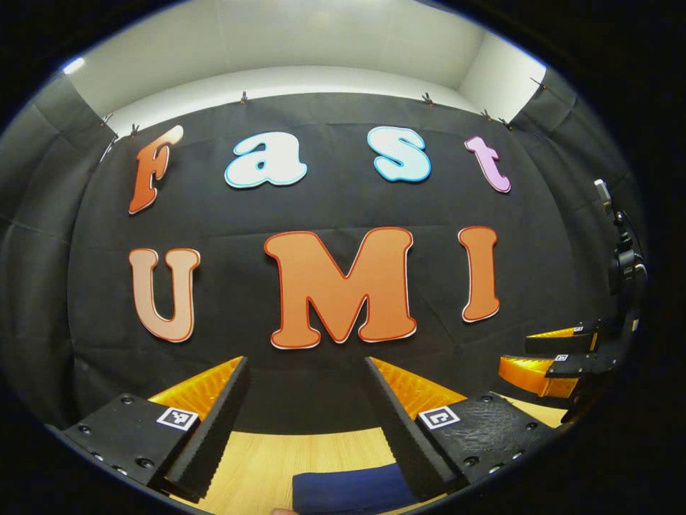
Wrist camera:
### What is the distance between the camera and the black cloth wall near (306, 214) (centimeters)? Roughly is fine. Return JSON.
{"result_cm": 58}

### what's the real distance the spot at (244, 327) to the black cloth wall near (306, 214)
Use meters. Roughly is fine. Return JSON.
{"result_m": 0.37}

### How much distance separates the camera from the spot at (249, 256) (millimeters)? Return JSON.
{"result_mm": 547}

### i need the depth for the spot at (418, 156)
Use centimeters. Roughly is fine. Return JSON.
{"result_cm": 65}

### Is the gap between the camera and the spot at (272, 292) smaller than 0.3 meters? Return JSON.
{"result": false}

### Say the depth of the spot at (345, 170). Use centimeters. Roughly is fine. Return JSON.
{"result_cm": 61}

